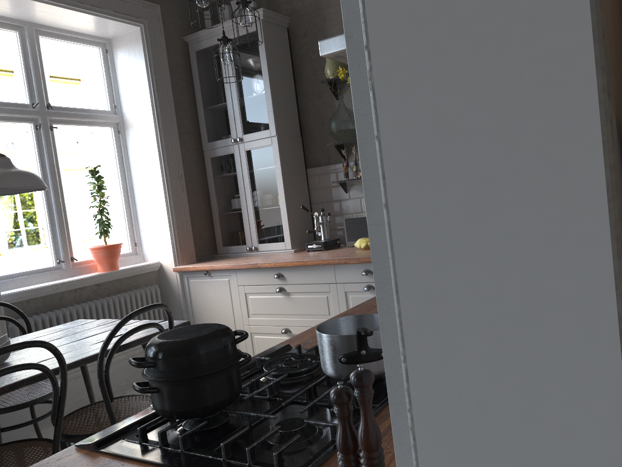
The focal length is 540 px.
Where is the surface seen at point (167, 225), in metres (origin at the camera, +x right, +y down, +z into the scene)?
(-1.35, -0.07, 4.35)

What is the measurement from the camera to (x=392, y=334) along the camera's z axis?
0.52 m

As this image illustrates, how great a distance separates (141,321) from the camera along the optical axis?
9.36ft

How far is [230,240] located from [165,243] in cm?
54

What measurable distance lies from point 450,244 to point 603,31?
183mm

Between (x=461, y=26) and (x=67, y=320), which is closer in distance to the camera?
(x=461, y=26)

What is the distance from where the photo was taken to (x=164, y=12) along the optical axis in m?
4.46

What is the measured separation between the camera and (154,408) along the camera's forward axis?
992 millimetres

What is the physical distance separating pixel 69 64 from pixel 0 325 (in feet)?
19.8

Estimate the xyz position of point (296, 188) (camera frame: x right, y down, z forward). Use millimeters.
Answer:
(-307, -365, 4396)

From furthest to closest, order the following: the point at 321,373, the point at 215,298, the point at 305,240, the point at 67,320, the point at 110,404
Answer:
1. the point at 305,240
2. the point at 215,298
3. the point at 67,320
4. the point at 110,404
5. the point at 321,373

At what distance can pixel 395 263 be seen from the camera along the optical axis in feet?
1.51

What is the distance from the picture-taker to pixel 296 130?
4.46 metres

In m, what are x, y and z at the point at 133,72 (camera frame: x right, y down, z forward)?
(-1.61, -1.29, 4.33)

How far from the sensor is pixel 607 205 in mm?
371

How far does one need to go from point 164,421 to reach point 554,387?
870 mm

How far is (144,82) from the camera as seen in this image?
14.0 ft

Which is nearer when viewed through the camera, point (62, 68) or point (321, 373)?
point (321, 373)

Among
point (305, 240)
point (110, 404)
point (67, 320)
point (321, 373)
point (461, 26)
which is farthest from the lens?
point (305, 240)

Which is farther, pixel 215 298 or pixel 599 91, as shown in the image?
pixel 215 298

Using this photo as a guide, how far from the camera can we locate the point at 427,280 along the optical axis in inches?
17.6

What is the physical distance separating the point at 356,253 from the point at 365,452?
2903mm

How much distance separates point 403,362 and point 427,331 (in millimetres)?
39
